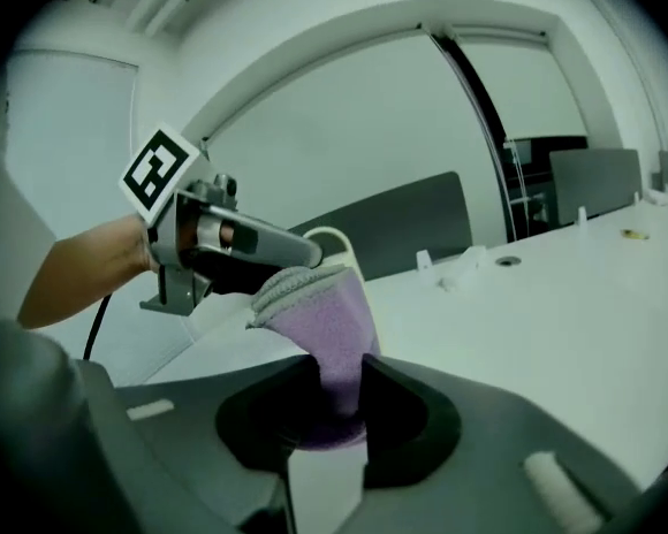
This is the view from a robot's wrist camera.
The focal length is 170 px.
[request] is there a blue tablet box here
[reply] No
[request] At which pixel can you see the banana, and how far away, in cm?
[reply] I can't see the banana here.
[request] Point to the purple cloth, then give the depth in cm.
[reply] (x=331, y=317), 8.3 centimeters
